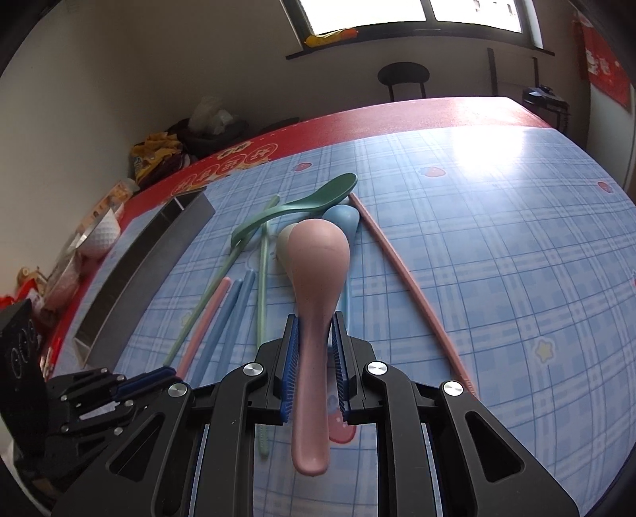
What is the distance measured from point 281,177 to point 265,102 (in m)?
1.03

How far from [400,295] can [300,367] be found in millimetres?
85

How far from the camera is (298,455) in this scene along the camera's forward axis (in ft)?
0.26

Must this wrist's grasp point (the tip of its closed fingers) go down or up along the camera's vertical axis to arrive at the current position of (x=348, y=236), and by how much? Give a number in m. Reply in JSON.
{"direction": "up", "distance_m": 0.058}

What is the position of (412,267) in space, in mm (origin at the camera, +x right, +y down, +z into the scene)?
(71, 2, 167)

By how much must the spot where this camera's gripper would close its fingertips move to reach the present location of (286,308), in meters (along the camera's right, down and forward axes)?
(-0.021, -0.004, 0.051)

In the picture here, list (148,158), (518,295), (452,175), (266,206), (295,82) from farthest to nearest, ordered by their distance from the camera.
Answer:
(295,82) → (148,158) → (266,206) → (452,175) → (518,295)

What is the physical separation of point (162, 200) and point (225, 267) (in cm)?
41.0

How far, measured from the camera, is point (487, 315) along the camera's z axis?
0.406ft

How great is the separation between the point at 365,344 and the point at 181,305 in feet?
0.67

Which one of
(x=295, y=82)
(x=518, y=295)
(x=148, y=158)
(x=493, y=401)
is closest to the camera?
(x=493, y=401)

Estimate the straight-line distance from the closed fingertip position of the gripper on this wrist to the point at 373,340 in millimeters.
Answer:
39

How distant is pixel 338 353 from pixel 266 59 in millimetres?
1317

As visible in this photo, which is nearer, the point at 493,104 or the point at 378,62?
the point at 493,104

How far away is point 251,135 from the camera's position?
3.821 feet

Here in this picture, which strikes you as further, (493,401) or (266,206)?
(266,206)

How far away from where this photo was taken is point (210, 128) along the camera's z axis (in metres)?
0.96

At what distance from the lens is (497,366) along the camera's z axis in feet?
0.34

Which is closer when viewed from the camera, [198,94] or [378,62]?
[378,62]

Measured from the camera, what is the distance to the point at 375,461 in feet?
0.31

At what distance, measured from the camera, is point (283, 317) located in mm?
176

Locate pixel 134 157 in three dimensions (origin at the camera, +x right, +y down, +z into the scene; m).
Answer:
(-0.846, -0.504, 0.847)

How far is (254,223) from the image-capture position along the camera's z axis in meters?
0.24

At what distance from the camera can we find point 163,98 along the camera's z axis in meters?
0.99

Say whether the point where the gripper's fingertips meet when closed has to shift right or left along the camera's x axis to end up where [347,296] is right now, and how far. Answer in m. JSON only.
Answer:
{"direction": "right", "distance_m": 0.022}

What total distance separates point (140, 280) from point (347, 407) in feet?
0.87

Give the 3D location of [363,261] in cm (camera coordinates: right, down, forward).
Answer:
(3.8, -0.3, 18.6)
